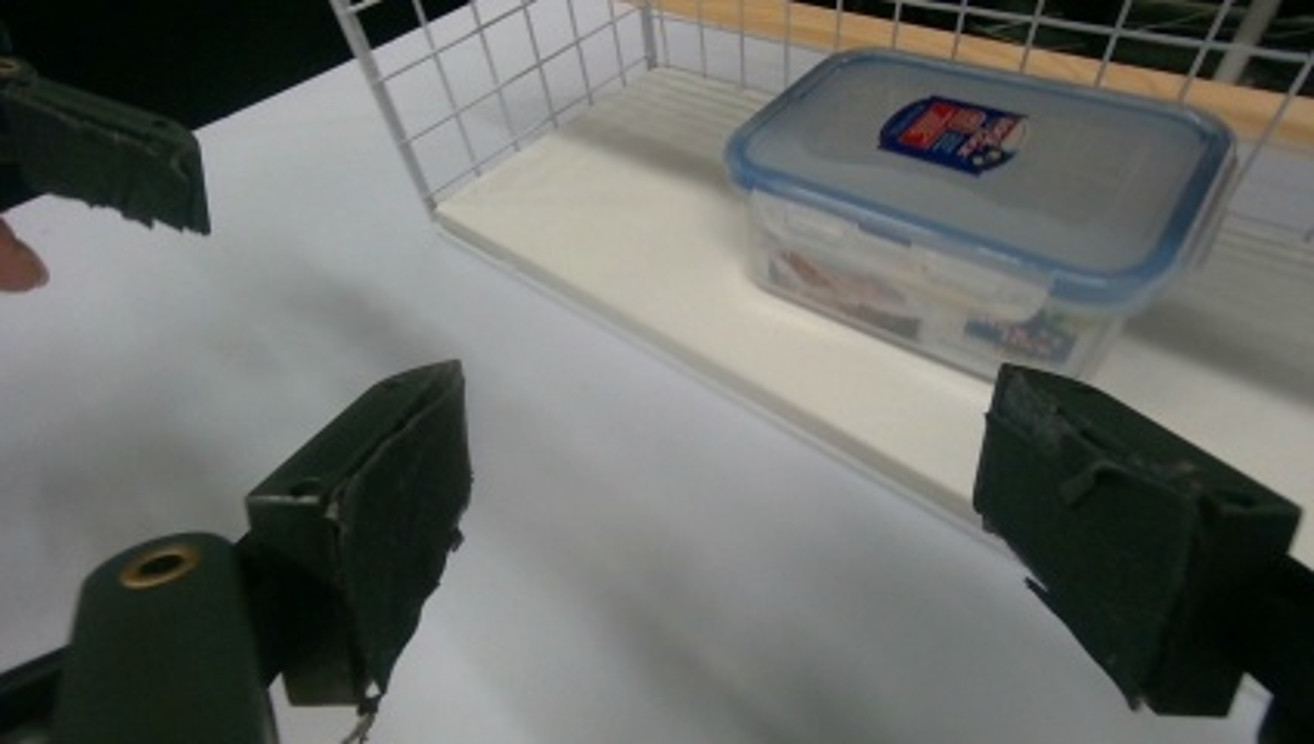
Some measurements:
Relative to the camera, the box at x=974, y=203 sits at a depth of 0.176 metres.
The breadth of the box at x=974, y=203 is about 0.118 metres.
